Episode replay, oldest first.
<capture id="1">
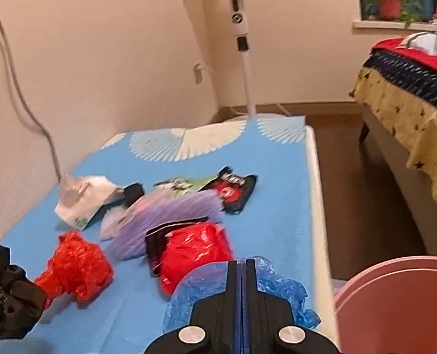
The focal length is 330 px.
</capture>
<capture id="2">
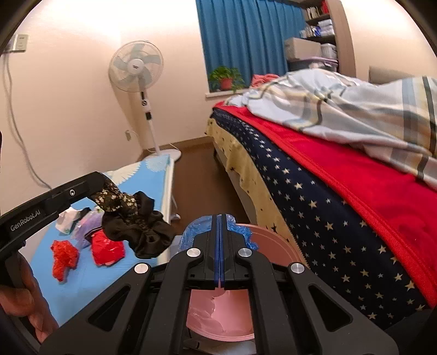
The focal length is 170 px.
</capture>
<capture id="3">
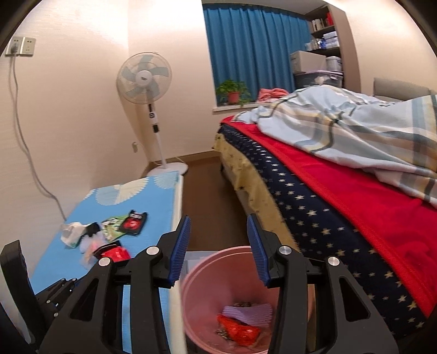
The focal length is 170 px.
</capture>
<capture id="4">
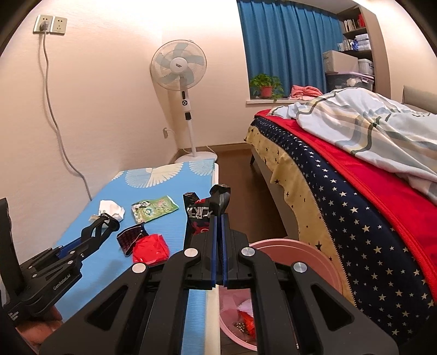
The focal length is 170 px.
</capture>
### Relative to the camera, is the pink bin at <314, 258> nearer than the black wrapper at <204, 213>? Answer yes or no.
No.

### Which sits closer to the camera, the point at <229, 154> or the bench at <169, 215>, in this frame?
The bench at <169, 215>.

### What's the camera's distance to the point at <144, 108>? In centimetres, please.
98.9cm.

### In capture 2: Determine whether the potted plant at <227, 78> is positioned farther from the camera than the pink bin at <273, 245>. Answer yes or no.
Yes.

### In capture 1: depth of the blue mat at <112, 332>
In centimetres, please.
27.7cm.

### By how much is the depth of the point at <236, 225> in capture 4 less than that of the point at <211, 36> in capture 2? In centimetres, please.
77.1cm.

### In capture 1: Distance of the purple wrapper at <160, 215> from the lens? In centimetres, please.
36.0cm.

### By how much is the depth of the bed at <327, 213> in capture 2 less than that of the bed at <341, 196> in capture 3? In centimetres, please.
3.0cm.

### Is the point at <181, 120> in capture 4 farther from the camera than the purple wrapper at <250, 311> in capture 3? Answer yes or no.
Yes.

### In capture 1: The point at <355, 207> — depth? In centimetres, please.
96.9cm.

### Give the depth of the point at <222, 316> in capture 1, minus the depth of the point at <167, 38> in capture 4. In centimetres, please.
-107.0cm.

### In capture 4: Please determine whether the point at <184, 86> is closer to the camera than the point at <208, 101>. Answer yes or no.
Yes.

